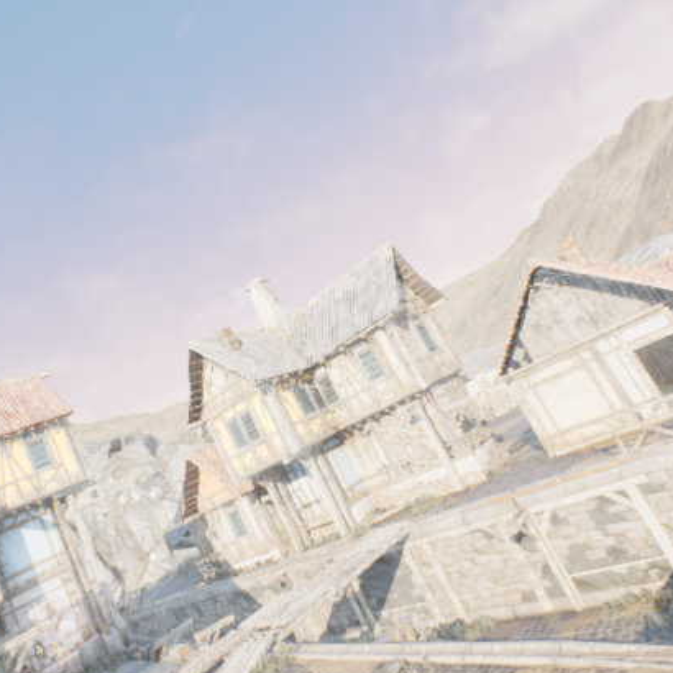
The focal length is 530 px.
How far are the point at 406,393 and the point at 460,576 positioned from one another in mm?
6722

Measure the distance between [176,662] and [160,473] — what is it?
149 ft

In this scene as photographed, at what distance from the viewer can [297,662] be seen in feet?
36.0

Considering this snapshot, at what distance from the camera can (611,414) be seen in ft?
58.4

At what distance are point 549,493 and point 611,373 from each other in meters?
4.69

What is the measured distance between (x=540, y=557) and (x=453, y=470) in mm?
5028

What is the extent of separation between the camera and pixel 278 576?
2050cm

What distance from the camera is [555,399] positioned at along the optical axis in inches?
734

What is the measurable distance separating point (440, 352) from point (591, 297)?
6636mm

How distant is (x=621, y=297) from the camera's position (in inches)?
677

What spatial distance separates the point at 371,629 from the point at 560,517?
8441mm

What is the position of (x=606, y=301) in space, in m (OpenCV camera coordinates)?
(8.08, -1.02, 17.39)

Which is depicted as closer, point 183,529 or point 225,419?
point 225,419

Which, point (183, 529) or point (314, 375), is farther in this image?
point (183, 529)

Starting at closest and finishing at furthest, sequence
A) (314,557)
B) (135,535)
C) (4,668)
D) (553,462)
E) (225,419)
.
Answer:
1. (4,668)
2. (553,462)
3. (314,557)
4. (225,419)
5. (135,535)

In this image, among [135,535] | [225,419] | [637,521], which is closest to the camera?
[637,521]

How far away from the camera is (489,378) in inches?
1541

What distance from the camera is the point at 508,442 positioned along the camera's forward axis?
26104mm

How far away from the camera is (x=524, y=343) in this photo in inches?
740

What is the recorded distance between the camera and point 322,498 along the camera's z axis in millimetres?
22606

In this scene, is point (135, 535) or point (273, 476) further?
point (135, 535)

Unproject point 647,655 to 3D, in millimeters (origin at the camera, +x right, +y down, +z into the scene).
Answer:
(3608, 3794, 6633)

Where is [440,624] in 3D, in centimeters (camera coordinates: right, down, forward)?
(332, 956, 1765)
